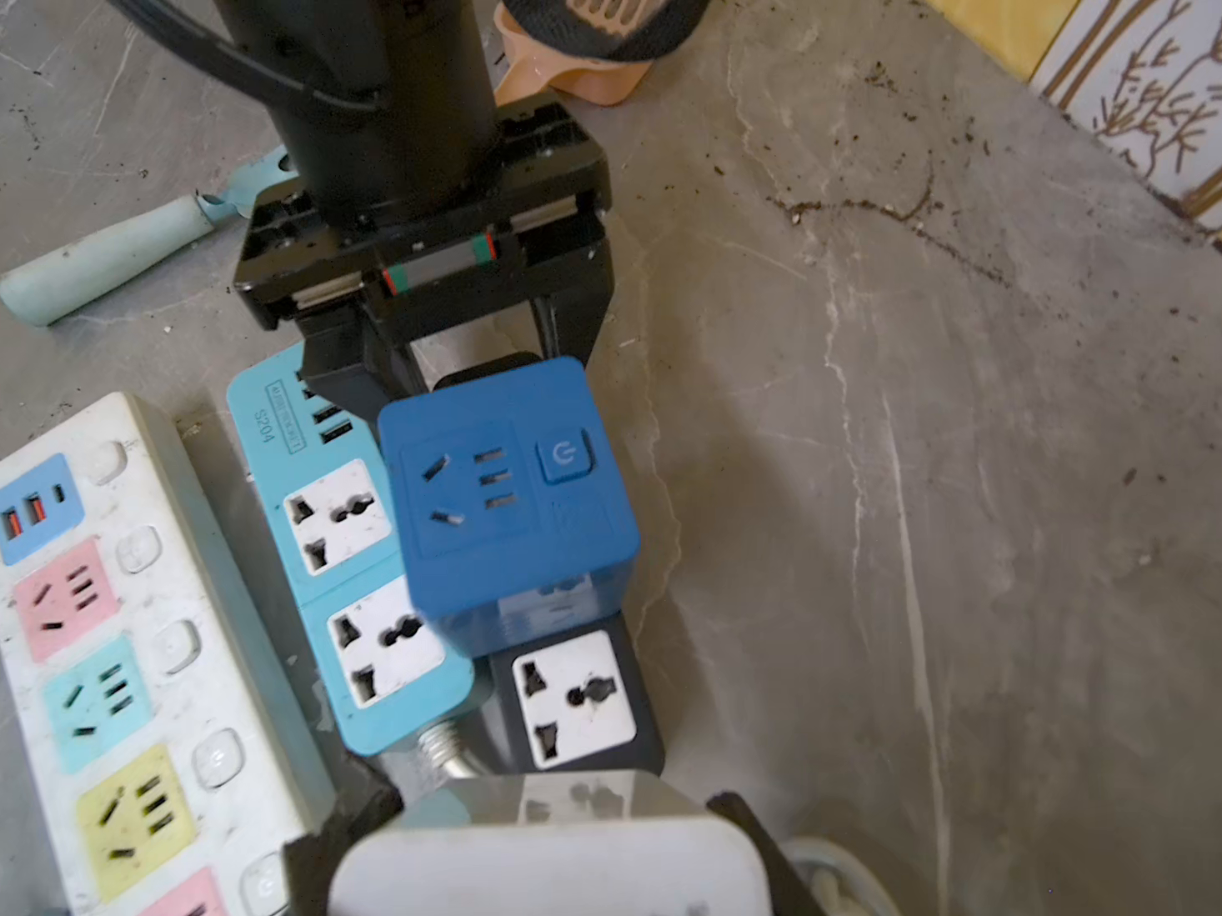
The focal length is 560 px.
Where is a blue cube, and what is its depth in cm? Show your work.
Pixel: (513, 515)
Opposite edges: (400, 540), (620, 477)
Size in pixels = sqrt((620 - 400)**2 + (540 - 477)**2) = 229 px
Physical size ~ 5.8 cm
Depth = focal length * physical size / size in pixels = 560 * 5.8 / 229 = 14.2 cm
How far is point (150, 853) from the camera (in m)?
0.182
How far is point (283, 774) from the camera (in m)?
0.189
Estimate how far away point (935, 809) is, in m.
0.195
